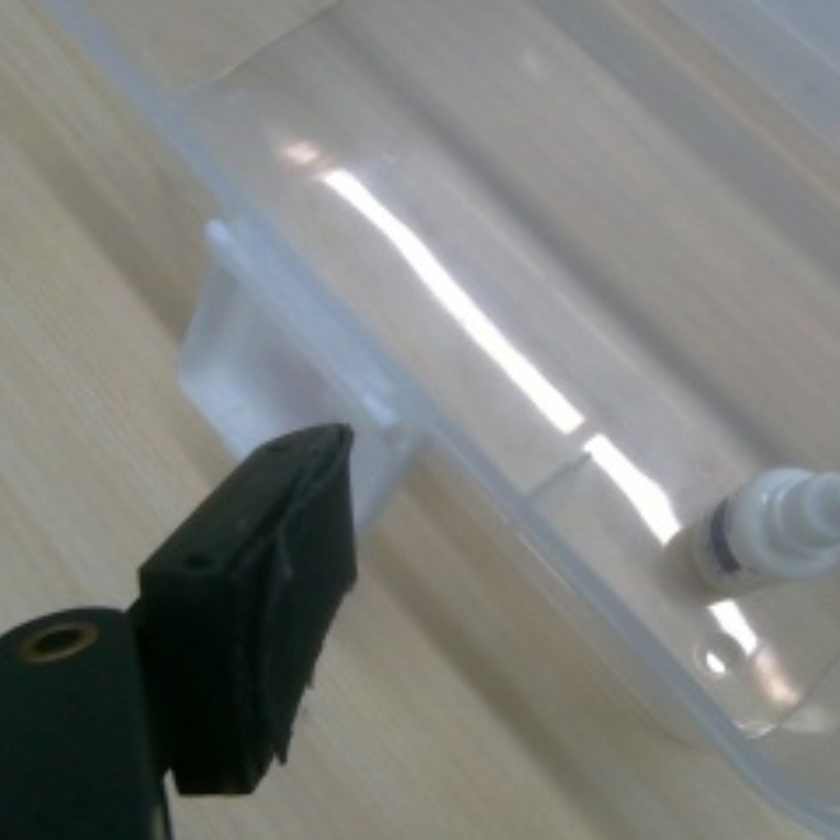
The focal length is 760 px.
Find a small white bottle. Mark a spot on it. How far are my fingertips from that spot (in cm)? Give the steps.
Where the fingertips would meet: at (590, 464), depth ≈ 11.2 cm
Small white bottle: at (771, 533), depth ≈ 19.1 cm
Forward = object depth - fingertip depth = 19.1 - 11.2 = 7.9 cm
Right of the fingertips ≈ 5.2 cm
Down from the fingertips ≈ 2.2 cm
Straight-line distance = √(forward² + right² + down²) = √(7.9² + 5.2² + 2.2²) = 9.7 cm
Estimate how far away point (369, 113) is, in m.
0.293
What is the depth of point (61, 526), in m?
0.240
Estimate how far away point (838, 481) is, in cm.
17.3
